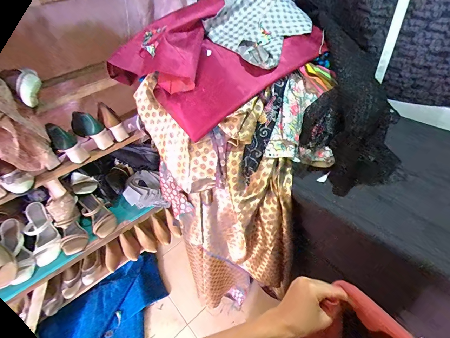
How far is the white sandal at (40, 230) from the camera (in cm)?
87.1
